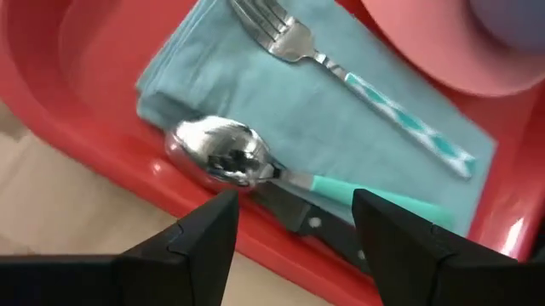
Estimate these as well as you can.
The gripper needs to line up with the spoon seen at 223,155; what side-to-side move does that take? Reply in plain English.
The lateral shift required before the jaws line up with the spoon seen at 223,155 is 3.8 cm to the left.
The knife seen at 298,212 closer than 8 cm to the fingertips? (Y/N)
Y
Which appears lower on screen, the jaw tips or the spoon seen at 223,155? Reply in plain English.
The jaw tips are lower in the image.
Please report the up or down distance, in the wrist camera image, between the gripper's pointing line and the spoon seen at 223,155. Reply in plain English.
In end-effector coordinates, the vertical delta from the gripper's pointing axis to the spoon seen at 223,155 is 0.4 cm up.
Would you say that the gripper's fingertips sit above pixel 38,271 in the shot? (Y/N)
Y.
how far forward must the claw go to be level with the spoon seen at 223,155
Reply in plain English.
The fingertips would draw even with the spoon seen at 223,155 after a forward move of 4.3 cm.
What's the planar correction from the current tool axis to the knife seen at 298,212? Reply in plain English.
In the end effector's frame, pointing the fingers straight at the knife seen at 298,212 calls for a shift of 0.4 cm to the right and 3.4 cm down.
